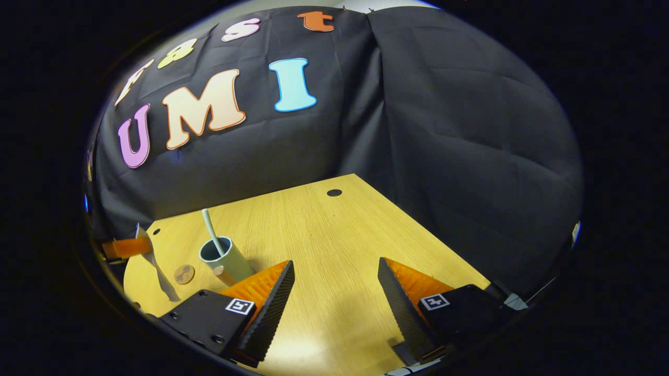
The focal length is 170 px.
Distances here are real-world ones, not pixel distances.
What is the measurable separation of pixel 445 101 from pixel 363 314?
2.304ft

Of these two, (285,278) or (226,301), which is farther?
(285,278)

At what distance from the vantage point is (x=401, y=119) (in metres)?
0.634

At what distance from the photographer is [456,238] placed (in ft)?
1.791

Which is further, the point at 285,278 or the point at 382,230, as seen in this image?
the point at 382,230

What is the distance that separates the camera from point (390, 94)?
0.612 meters

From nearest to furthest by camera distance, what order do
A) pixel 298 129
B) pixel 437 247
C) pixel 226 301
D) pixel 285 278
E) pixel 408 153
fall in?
pixel 226 301 → pixel 285 278 → pixel 437 247 → pixel 298 129 → pixel 408 153

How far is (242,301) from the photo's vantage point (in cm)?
6.6

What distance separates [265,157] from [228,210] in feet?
0.920

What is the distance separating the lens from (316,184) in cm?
71.0

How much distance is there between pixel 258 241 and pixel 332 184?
39.6 cm

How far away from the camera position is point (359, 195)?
569mm

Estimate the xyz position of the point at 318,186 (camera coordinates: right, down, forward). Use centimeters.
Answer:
(-6.2, -3.3, 68.8)

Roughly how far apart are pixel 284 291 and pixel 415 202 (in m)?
0.765

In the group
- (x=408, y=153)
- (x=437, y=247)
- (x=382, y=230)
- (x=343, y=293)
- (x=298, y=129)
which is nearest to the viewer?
(x=343, y=293)

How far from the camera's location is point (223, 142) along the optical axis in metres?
0.521

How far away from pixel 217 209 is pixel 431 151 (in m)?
0.896

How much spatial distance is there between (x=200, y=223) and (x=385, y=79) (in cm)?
104.1

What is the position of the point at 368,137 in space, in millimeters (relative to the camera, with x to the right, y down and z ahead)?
(159, -288, 723)

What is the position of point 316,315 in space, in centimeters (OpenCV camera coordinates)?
(-2.7, 22.1, 20.2)

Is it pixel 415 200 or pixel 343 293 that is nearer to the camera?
pixel 343 293

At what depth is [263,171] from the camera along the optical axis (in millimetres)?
631

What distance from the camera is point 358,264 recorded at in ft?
0.990
